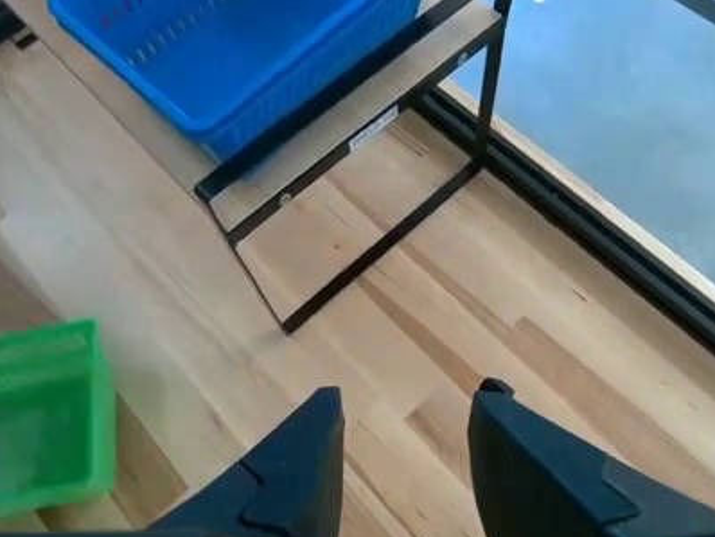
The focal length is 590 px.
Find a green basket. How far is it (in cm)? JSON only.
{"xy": [38, 372], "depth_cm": 41.4}
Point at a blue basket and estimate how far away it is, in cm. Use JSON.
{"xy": [229, 51], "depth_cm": 32.1}
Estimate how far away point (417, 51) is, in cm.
30.9
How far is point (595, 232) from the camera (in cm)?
42.5
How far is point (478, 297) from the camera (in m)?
0.425
